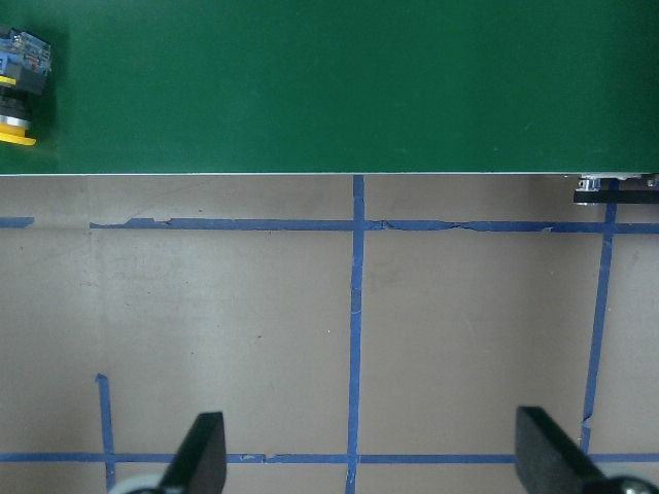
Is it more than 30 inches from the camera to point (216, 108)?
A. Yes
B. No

B. No

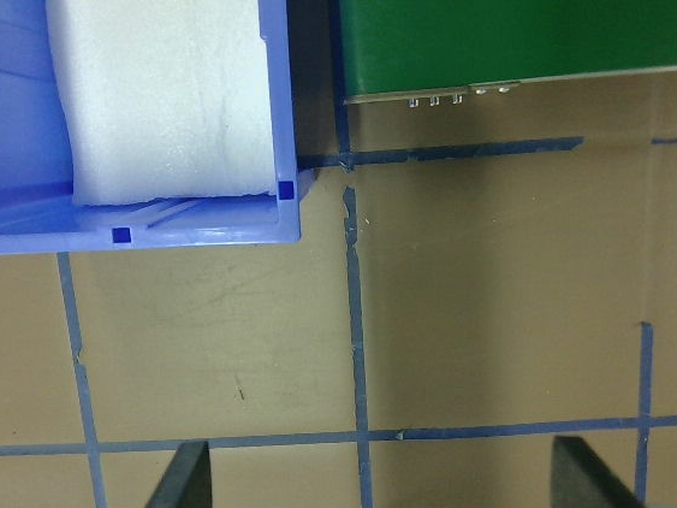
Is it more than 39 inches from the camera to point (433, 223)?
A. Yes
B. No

B. No

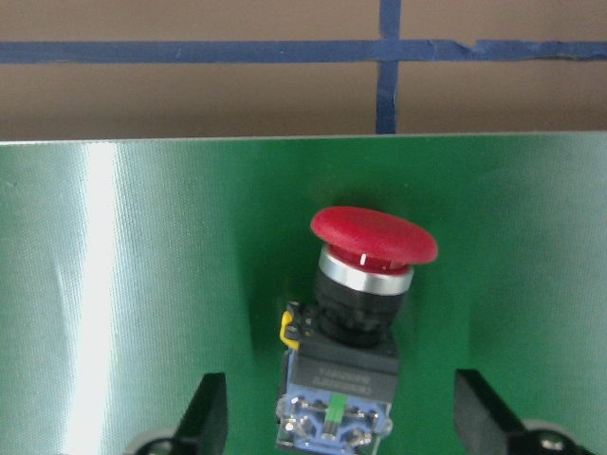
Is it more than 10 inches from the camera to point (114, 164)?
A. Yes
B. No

B. No

